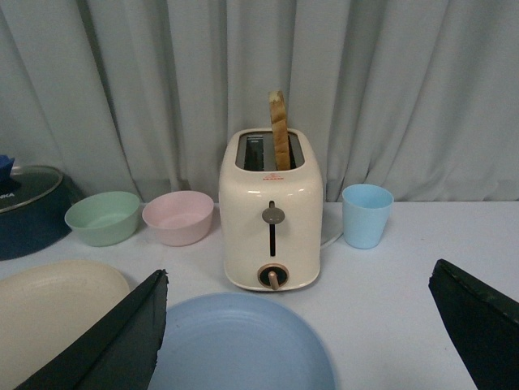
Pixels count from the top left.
- Is the pixel column number of the pot located at (36, 194) lower than that of the image's centre column?
- yes
- If the robot grabbed at the view's centre and missed the pot located at (36, 194), which way should the next attempt move, right or left?
- left
- Suppose another picture is butted against this photo's right edge. Is the blue cup located at (366, 221) nearer that shared border than the opposite edge?
- yes
